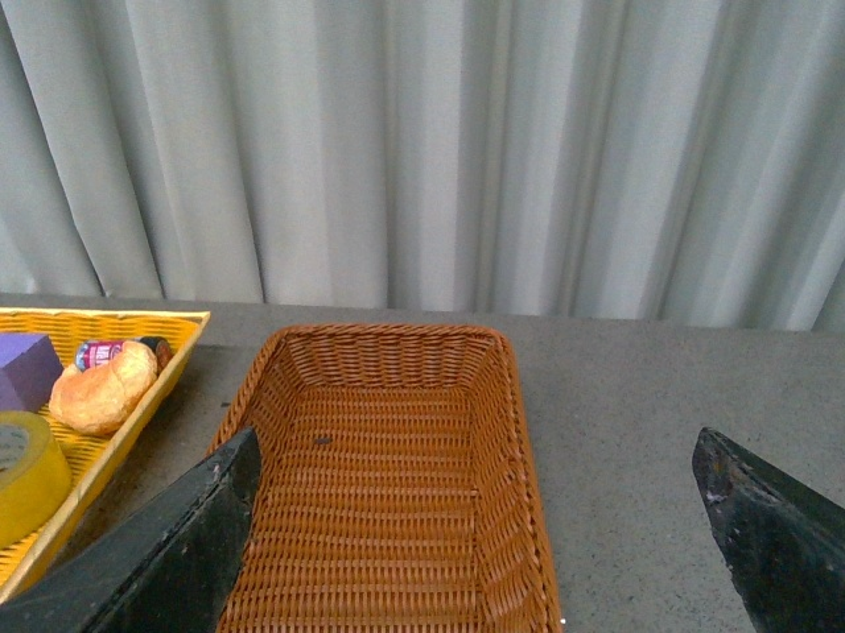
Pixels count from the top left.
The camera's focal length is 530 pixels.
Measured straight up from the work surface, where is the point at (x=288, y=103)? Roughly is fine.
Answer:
10 in.
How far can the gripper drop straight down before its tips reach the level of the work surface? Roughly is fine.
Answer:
11 in.
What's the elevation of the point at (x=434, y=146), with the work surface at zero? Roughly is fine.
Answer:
8 in.
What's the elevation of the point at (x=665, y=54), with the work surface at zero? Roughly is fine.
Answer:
12 in.
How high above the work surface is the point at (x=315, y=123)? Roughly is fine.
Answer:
10 in.
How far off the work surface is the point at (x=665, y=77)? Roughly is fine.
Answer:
12 in.
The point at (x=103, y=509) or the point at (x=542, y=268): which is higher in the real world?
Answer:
The point at (x=542, y=268).
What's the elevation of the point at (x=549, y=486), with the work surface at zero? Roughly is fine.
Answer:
0 in.
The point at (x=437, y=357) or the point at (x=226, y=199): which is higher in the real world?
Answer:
The point at (x=226, y=199).
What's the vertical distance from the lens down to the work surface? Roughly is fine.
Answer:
13 in.
